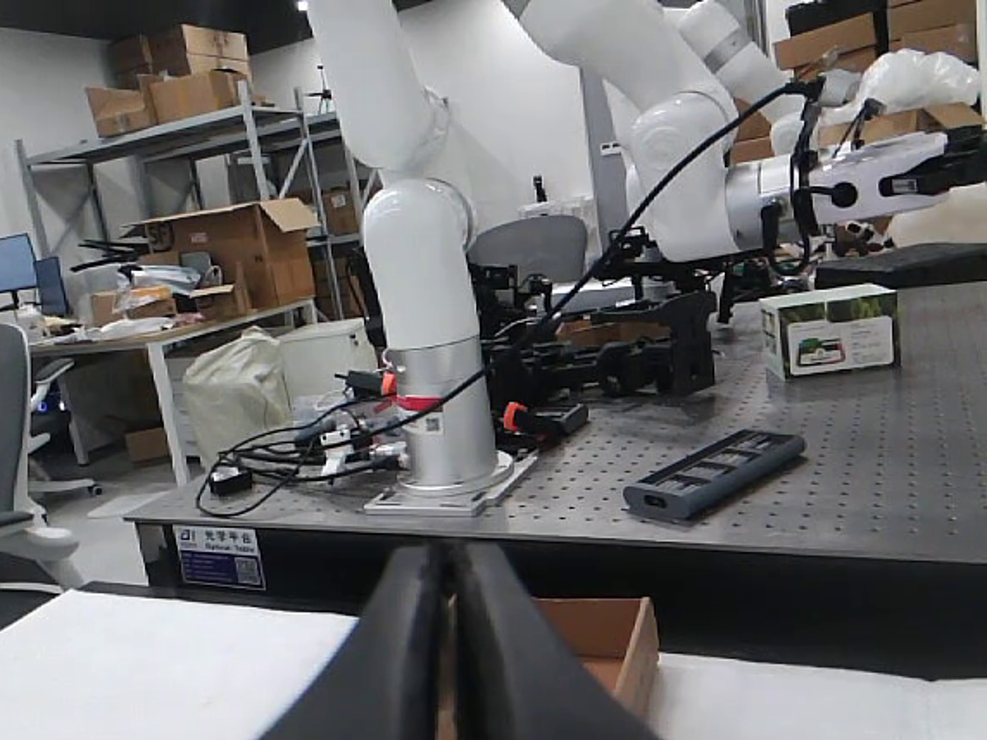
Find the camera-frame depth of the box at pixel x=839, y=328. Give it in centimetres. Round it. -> 113cm
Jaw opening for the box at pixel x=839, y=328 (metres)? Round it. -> 0.11m
